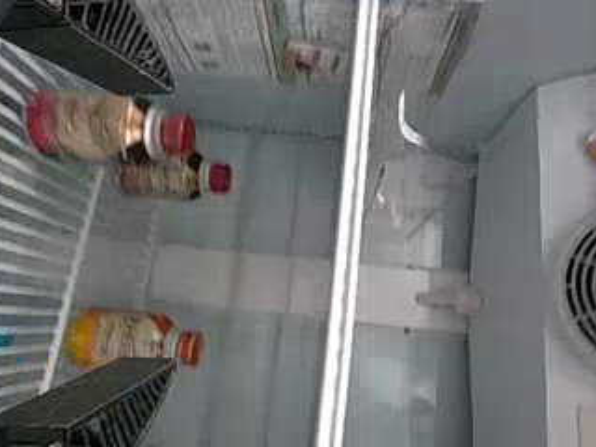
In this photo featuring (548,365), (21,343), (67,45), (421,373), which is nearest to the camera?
(67,45)

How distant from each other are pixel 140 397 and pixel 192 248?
46.7 cm

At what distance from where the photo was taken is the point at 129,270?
22.88 inches

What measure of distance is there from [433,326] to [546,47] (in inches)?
14.58

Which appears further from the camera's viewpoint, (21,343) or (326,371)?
(21,343)

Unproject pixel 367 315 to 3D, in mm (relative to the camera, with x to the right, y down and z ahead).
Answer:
(100, 131, 569)

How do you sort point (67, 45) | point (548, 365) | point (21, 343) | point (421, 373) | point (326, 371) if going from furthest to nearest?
point (421, 373), point (21, 343), point (548, 365), point (326, 371), point (67, 45)

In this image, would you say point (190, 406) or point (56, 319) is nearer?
point (56, 319)

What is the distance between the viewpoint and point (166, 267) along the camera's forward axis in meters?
0.607

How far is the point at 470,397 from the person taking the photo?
0.537 meters

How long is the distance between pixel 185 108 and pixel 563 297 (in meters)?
0.536

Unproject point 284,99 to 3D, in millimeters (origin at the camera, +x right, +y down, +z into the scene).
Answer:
(-18, -165, 541)

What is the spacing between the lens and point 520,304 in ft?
1.355

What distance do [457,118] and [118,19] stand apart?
1.537 feet

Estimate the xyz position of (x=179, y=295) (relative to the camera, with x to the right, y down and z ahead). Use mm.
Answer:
(-169, 104, 598)

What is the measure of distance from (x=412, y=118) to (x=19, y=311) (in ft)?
1.603

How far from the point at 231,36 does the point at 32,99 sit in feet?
0.644

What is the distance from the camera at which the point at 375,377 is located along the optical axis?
1.848 ft

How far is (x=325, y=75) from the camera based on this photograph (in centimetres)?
47.3

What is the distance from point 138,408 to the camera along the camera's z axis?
15.5 centimetres

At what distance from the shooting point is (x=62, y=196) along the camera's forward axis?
16.95 inches

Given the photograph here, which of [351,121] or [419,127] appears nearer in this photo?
[351,121]

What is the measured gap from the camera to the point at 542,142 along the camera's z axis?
16.03 inches
